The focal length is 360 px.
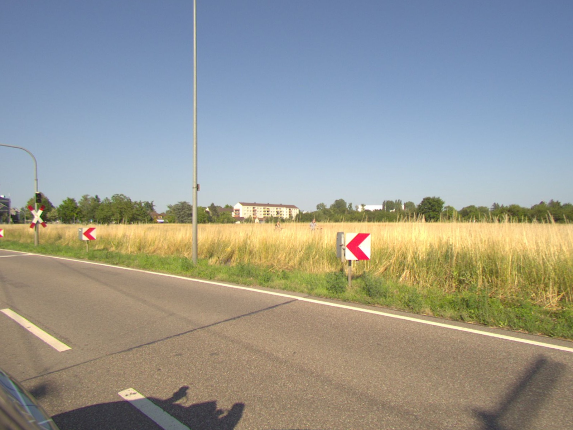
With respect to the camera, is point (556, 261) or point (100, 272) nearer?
point (556, 261)

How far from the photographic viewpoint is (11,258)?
1507cm

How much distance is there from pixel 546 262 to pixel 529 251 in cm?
34

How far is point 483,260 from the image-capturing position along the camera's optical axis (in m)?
6.15

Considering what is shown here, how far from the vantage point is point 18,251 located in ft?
61.6

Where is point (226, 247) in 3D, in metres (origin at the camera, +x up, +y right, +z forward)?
(-1.07, -2.04, 12.27)

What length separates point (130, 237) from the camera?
16085mm

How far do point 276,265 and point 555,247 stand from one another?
5896 mm

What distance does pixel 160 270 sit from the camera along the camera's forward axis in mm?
10328

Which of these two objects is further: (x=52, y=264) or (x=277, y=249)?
(x=52, y=264)

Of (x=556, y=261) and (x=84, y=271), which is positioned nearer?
(x=556, y=261)

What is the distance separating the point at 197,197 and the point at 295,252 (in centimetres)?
338

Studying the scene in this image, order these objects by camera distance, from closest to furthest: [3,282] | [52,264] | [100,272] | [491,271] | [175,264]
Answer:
[491,271] → [3,282] → [100,272] → [175,264] → [52,264]

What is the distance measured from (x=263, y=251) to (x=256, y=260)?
370mm

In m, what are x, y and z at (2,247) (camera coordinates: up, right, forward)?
(-1.79, -16.27, 21.10)

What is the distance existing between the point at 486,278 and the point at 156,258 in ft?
34.9

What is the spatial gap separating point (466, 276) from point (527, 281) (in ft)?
3.10

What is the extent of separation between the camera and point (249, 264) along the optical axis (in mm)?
8810

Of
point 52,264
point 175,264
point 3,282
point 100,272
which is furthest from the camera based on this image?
point 52,264

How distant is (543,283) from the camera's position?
5.60 meters

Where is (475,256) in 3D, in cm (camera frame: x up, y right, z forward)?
(-73, 343, 637)

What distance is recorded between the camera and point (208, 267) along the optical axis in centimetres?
1038

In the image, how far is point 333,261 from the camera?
9056 mm
